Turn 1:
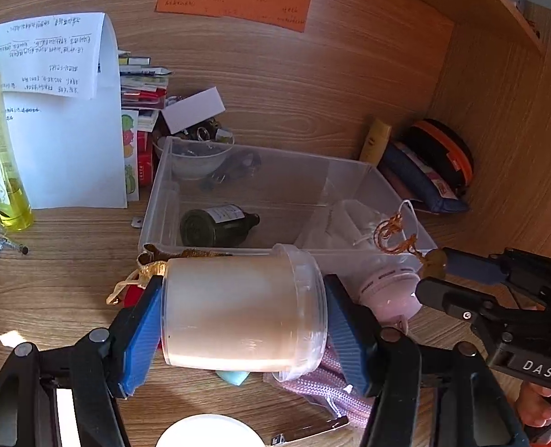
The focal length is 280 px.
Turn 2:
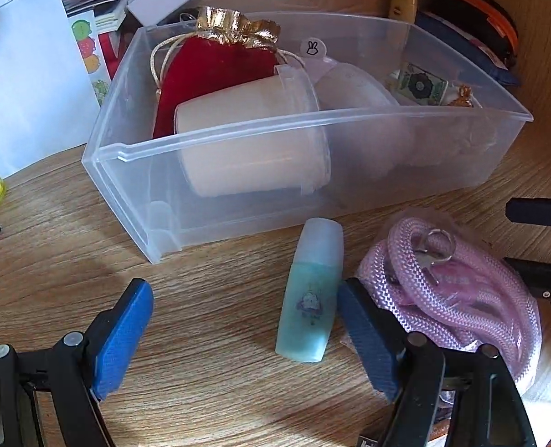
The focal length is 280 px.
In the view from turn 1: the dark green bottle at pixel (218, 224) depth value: 23 cm
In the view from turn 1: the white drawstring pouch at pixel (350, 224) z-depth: 27 cm
